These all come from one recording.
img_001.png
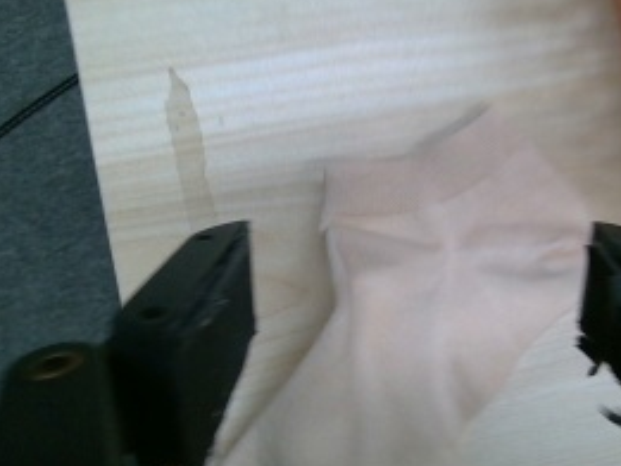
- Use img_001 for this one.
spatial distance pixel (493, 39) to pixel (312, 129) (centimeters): 7.1
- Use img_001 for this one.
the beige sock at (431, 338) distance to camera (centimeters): 17.3
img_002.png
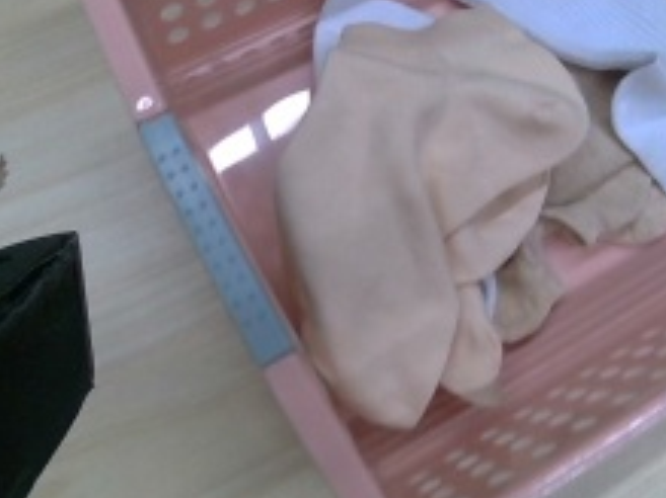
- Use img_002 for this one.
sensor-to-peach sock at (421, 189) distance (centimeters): 22.5
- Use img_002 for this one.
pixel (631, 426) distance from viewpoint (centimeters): 18.3
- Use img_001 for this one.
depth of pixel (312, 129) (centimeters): 17.7
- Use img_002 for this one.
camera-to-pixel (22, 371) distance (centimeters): 7.5
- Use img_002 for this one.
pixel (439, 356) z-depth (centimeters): 22.9
